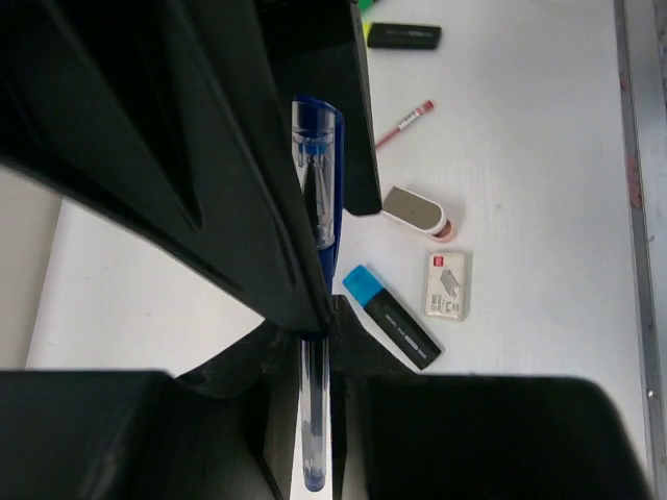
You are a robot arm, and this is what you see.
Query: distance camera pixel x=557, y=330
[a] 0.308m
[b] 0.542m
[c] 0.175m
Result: a
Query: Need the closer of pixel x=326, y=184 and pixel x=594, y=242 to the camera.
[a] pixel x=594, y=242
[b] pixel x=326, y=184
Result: b
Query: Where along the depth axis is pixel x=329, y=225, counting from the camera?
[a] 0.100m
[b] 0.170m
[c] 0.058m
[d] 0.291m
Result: a
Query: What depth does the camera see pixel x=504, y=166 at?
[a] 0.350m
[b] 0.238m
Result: a
